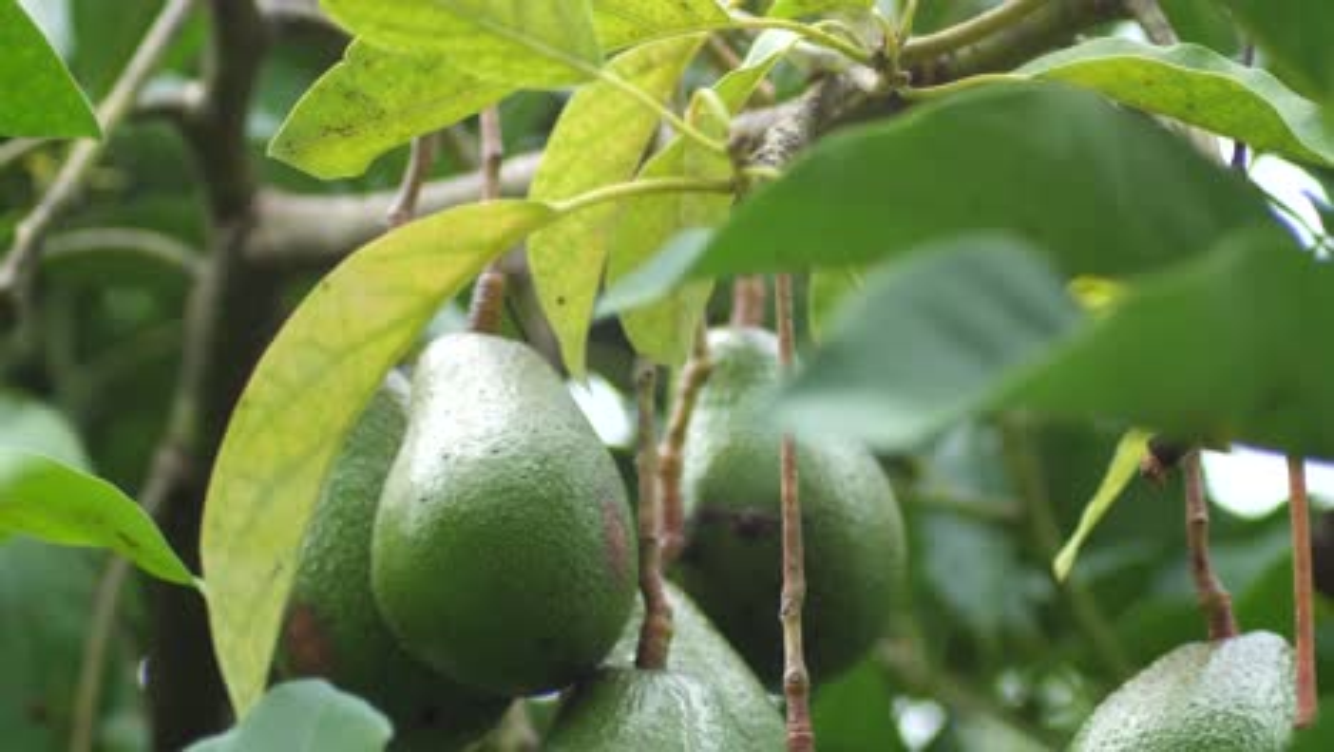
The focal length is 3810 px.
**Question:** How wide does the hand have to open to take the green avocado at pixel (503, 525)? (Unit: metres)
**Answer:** Roughly 0.078m

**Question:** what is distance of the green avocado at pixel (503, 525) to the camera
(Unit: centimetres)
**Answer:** Roughly 115.5cm

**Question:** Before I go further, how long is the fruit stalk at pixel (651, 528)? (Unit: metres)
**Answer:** Roughly 0.096m

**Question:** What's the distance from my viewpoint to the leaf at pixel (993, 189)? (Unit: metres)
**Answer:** Roughly 0.827m

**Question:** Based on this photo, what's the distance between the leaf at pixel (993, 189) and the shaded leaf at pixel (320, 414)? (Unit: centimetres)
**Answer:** Roughly 33.4cm

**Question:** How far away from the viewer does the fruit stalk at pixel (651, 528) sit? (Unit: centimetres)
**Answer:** Roughly 120.4cm

